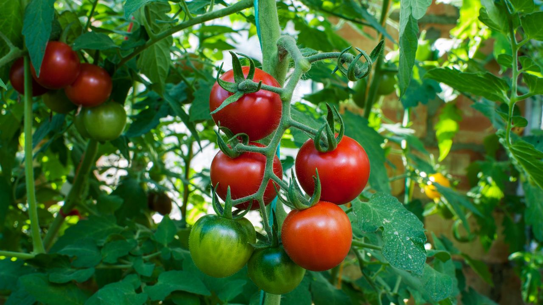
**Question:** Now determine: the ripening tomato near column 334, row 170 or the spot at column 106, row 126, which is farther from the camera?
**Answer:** The spot at column 106, row 126, it's more distant.

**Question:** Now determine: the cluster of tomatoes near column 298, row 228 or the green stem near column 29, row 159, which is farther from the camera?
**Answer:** The green stem, it's more distant.

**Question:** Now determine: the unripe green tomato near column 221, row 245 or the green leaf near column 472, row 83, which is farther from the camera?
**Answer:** The green leaf, it's more distant.

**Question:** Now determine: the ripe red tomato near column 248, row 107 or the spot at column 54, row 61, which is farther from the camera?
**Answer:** The spot at column 54, row 61, it's more distant.

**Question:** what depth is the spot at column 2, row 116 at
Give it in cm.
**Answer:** 98.8 cm, roughly.

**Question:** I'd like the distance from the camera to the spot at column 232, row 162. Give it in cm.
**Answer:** Close to 47.6 cm.

